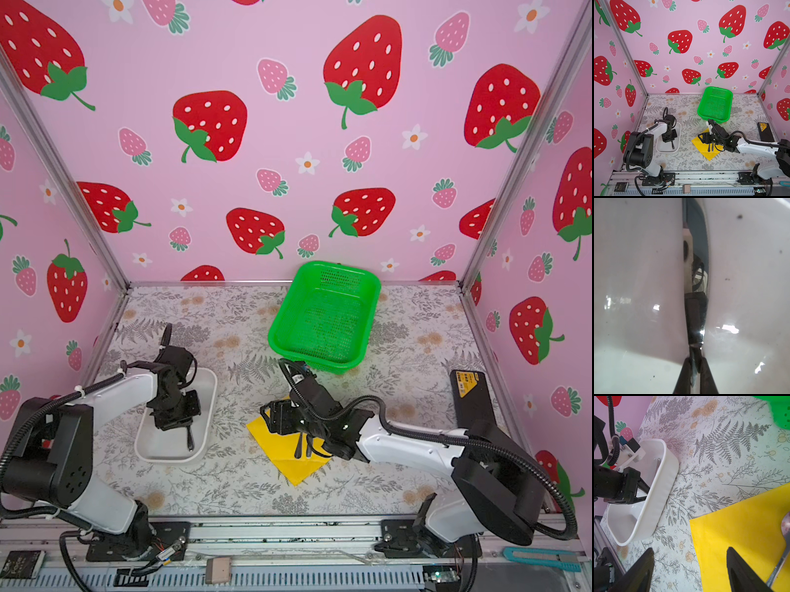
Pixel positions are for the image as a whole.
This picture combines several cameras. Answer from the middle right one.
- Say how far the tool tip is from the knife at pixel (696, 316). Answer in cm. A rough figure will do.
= 4
